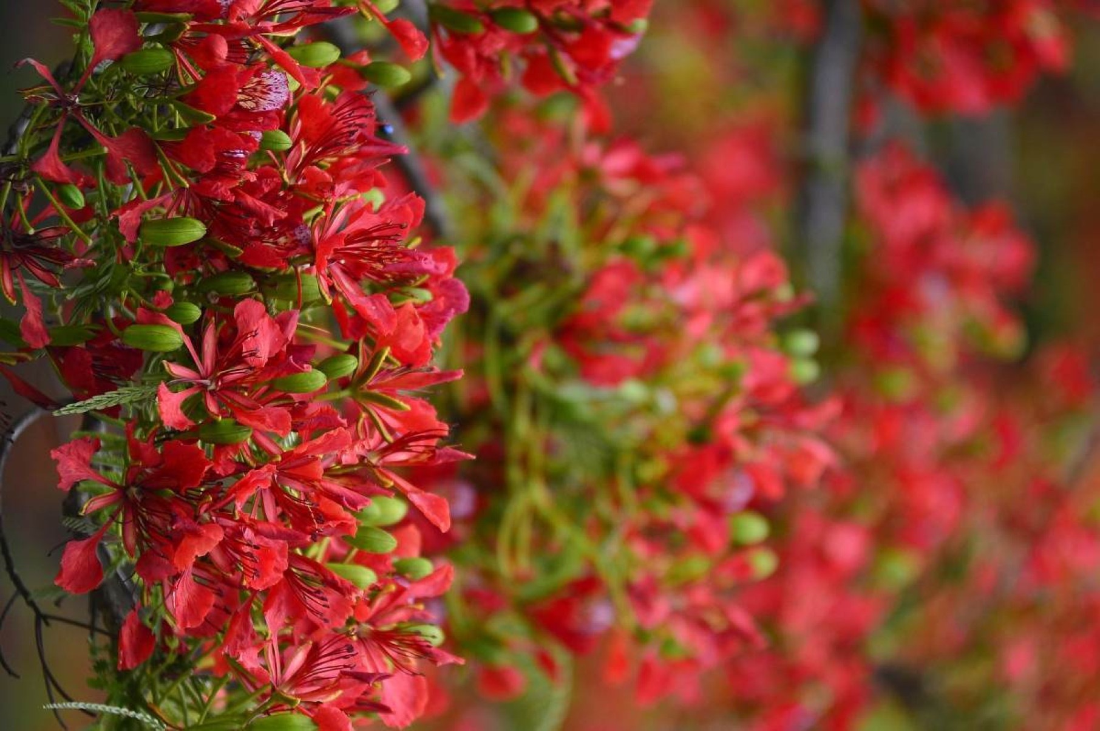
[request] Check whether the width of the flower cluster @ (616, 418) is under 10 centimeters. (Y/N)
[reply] N
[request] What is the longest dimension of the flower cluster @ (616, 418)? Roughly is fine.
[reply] 30 centimeters
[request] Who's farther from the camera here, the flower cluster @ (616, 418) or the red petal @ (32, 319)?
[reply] The flower cluster
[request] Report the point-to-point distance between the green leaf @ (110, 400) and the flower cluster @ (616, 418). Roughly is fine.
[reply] 37 centimeters
